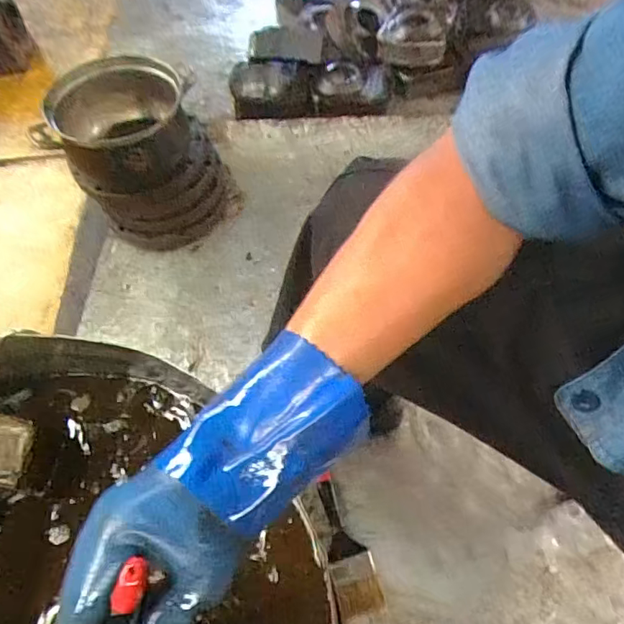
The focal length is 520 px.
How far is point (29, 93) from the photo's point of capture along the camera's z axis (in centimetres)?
158.5

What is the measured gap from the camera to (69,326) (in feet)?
3.306

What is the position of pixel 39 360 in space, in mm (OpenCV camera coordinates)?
(-293, 52, 564)

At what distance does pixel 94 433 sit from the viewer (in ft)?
1.837

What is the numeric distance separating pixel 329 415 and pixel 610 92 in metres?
0.216

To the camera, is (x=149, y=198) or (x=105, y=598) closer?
(x=105, y=598)

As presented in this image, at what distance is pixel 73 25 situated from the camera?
1708mm

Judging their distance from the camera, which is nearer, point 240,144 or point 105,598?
point 105,598

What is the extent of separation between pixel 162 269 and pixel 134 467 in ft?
2.018

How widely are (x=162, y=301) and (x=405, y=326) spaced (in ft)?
2.589

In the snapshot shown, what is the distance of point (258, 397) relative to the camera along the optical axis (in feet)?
1.009

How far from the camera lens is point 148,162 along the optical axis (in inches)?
38.18

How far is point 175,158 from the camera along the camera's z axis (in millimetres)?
1014

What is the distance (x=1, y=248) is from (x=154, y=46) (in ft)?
2.954

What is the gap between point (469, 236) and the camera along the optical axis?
312 mm

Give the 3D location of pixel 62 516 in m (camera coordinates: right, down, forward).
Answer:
(-0.246, 0.202, 0.515)

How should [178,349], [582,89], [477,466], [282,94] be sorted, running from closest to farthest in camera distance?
[582,89] → [477,466] → [178,349] → [282,94]

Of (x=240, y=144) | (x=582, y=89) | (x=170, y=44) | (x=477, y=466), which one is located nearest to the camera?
(x=582, y=89)

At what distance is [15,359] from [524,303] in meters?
0.503

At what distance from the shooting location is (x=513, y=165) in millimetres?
281

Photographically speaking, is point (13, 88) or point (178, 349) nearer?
point (178, 349)

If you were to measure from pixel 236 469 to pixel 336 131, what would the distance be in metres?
1.101

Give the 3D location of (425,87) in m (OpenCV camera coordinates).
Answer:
(0.300, -0.591, 1.374)
